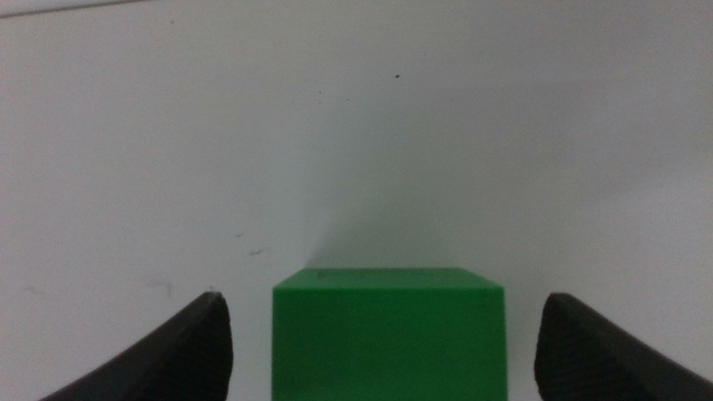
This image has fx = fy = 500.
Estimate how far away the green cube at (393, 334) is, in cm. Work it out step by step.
Physical size ≈ 5.5 cm
Opposite edges: (273, 334), (504, 334)
Apparent size = 504 - 273 = 231 px
Depth = focal length · physical size / apparent size = 500 · 5.5 / 231 = 11.9 cm
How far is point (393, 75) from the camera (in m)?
0.178
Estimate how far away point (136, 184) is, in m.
0.177
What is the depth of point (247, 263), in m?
0.174
